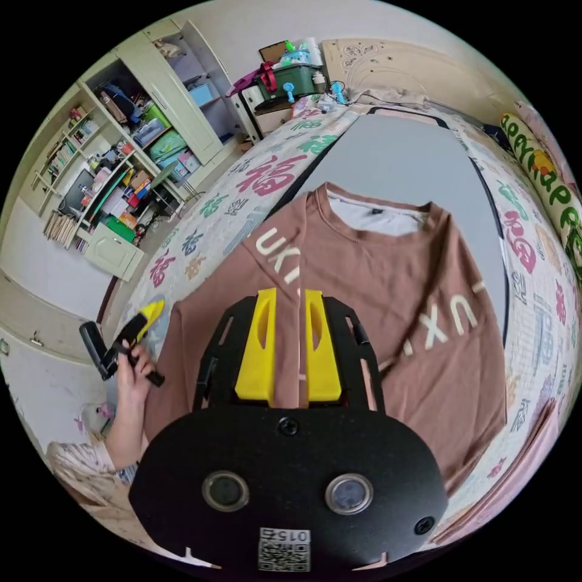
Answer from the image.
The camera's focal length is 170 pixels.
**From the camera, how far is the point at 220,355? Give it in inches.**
2.9

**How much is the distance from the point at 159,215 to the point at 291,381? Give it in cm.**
312.4

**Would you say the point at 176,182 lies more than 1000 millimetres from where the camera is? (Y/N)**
Y

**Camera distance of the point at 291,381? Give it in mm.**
240

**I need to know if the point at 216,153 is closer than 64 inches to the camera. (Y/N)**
N

